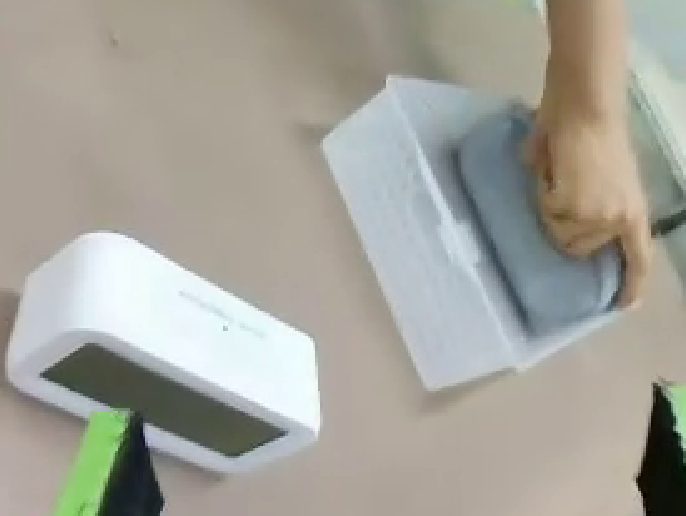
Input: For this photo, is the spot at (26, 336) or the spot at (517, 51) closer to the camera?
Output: the spot at (26, 336)
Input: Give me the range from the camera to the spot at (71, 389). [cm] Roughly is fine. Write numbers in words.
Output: thirty-seven centimetres
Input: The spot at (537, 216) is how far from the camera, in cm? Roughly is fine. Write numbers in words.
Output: seventy-four centimetres
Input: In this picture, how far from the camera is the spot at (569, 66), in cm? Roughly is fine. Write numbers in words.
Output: sixty-three centimetres
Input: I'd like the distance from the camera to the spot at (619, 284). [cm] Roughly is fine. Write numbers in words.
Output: seventy-three centimetres
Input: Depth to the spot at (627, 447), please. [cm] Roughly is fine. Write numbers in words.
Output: eighty-one centimetres
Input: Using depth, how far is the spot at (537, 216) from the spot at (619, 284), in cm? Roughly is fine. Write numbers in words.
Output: nine centimetres
